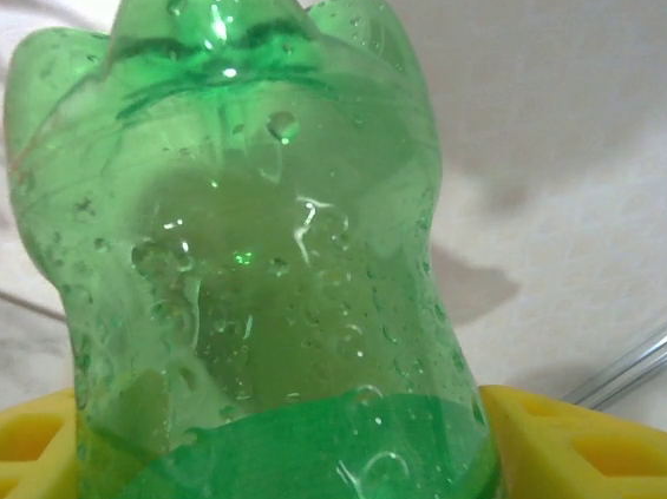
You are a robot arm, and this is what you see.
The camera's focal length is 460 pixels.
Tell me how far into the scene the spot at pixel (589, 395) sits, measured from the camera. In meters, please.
0.709 meters.
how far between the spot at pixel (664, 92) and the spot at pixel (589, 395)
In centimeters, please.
46.6 centimeters.
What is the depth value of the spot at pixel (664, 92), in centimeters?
43.9 centimeters.
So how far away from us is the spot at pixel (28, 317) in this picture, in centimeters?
49.3 centimeters.
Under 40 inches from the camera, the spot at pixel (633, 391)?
Yep.
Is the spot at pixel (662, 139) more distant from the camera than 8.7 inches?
Yep.
